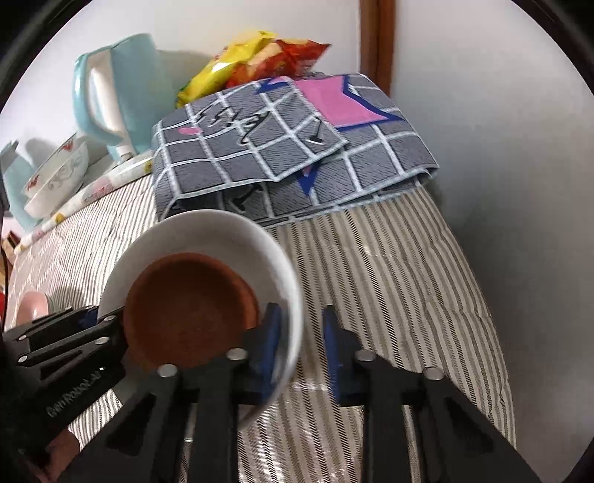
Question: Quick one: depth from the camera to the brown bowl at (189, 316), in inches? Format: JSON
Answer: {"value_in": 4.3}

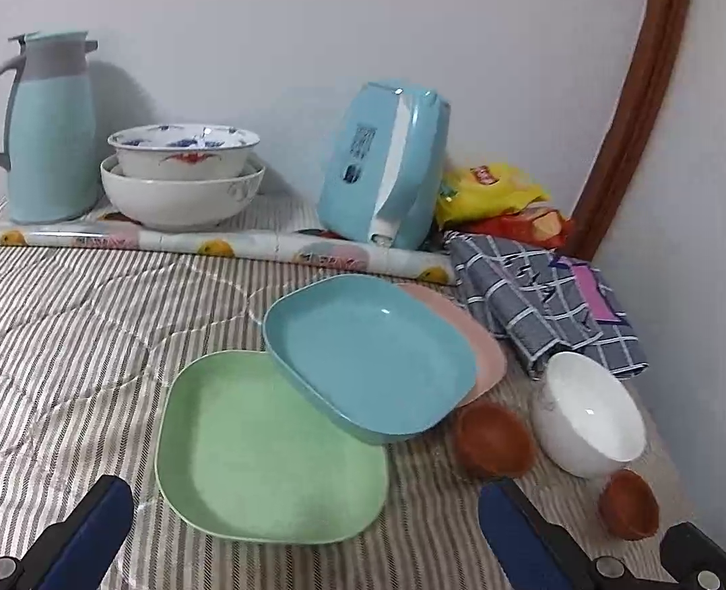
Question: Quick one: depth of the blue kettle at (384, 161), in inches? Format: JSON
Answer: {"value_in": 17.4}

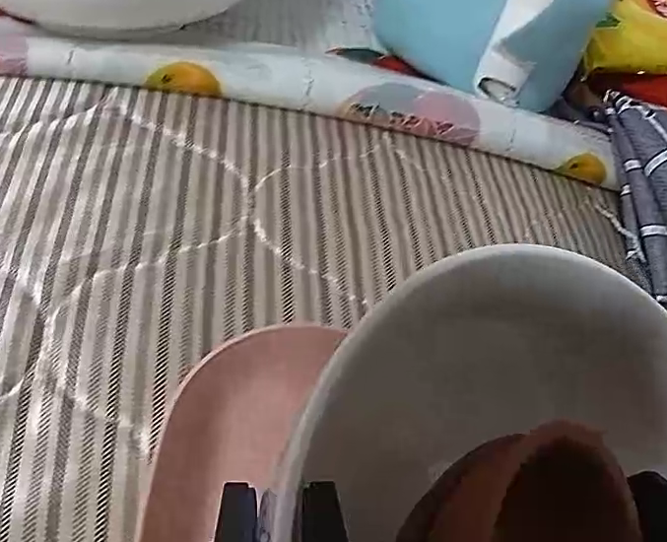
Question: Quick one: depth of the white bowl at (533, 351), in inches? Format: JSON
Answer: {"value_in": 5.6}

